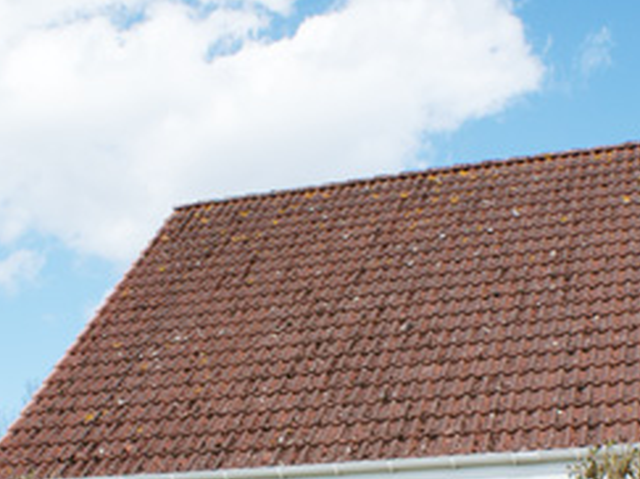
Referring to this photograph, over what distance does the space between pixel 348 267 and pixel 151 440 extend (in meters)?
3.93

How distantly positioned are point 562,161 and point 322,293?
426 cm

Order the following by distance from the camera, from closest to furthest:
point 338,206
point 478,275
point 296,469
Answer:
1. point 296,469
2. point 478,275
3. point 338,206

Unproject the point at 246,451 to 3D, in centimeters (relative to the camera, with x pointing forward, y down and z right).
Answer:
(1286, 227, -79)

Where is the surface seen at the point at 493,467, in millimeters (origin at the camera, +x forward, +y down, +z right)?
(11682, 2223, 1699)

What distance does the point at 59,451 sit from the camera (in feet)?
45.8

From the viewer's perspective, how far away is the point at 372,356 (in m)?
13.9

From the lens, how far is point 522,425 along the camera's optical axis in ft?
39.3

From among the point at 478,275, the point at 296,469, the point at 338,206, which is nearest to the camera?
the point at 296,469

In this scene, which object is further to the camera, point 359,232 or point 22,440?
point 359,232

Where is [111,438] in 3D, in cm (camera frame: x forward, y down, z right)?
(1387, 229, -239)

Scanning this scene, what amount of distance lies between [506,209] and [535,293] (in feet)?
8.13

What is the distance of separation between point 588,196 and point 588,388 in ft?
14.9

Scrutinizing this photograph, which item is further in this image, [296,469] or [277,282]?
[277,282]

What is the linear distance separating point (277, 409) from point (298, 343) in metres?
1.37

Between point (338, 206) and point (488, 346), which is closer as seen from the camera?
point (488, 346)

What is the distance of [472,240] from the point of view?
52.1 ft

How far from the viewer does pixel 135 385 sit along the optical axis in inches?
583

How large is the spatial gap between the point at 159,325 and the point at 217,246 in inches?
86.6

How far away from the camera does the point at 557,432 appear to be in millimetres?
11730

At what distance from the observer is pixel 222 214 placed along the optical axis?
1894cm

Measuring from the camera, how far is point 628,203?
15714mm

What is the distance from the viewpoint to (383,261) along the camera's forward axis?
630 inches
